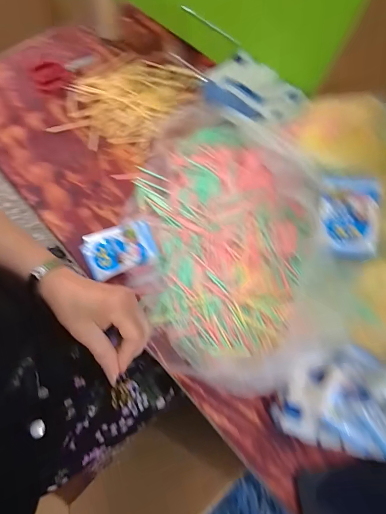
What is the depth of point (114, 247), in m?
0.465
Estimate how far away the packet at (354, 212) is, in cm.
41.0
